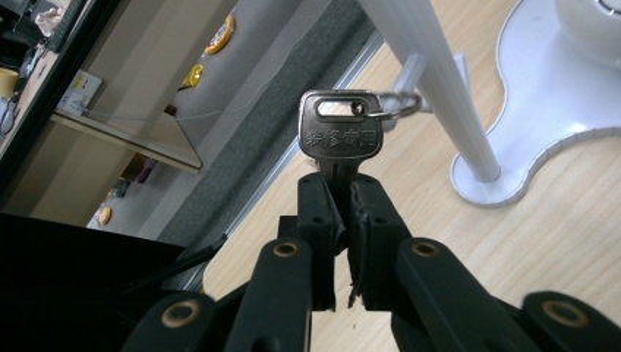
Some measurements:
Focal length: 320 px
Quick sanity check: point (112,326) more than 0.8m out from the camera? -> yes
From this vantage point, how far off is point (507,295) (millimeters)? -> That's 238mm.
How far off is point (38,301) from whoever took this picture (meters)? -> Looks like 0.904m.
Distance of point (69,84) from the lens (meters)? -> Estimated at 0.720m.
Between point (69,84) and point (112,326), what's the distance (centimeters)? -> Somewhere around 78.7cm.
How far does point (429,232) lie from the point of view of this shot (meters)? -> Depth: 0.283m.
